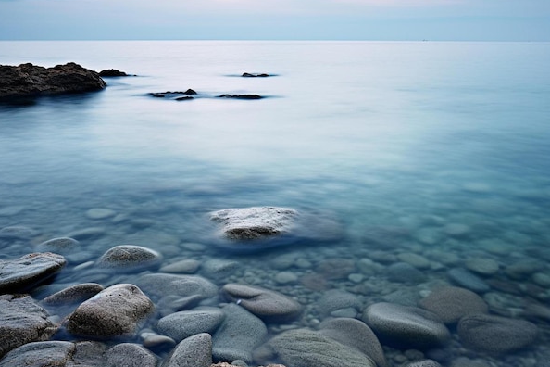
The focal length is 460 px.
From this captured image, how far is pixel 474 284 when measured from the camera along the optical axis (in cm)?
415

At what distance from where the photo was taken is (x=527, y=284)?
13.6 feet

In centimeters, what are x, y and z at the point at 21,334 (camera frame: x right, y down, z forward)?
(-168, 100, 304)

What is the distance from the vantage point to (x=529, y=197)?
6888mm

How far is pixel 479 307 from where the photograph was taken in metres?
3.74

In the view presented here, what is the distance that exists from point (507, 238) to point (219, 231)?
10.8 ft

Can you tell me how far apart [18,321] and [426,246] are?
3.88m

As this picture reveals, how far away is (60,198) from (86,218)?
1.12 metres

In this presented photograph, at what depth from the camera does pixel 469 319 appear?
139 inches

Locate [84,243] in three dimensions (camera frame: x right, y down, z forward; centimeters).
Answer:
(-205, 64, 493)

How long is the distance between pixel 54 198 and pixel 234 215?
286 centimetres

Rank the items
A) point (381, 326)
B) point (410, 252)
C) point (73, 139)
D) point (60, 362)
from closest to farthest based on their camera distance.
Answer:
point (60, 362)
point (381, 326)
point (410, 252)
point (73, 139)

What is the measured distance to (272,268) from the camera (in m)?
4.42

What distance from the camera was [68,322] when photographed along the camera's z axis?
10.9 ft

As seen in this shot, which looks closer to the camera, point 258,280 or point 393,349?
point 393,349

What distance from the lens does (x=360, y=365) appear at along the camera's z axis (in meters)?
2.97

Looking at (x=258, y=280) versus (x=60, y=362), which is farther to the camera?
(x=258, y=280)

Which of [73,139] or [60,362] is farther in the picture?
[73,139]

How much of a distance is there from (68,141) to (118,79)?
59.3ft

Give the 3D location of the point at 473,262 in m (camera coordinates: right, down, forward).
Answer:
(1.98, 0.79, 4.60)

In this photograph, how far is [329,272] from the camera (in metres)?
4.34

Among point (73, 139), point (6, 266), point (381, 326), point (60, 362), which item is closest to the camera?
point (60, 362)

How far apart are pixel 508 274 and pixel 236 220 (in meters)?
2.88
